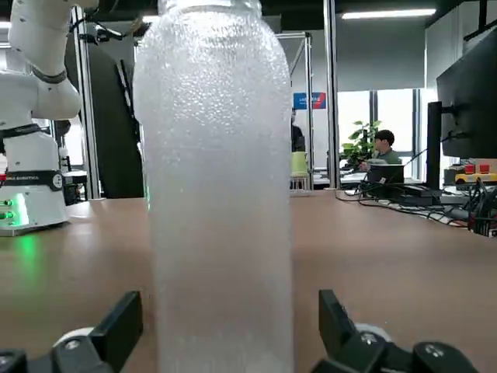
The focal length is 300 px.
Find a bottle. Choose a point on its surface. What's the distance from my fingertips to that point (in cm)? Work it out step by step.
Where the fingertips would meet: pixel (233, 293), depth: about 15.6 cm
Bottle: pixel (219, 187), depth: about 10.8 cm
Ahead = object depth - fingertip depth = 10.8 - 15.6 = -4.8 cm
Right of the fingertips: about -0.2 cm
Down from the fingertips: about -5.5 cm
Total distance = sqrt(ahead^2 + right^2 + down^2) = sqrt((-4.8)^2 + (-0.2)^2 + (-5.5)^2) = 7.3 cm
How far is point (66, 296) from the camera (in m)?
0.363
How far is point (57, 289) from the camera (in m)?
0.385
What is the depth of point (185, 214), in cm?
11.0
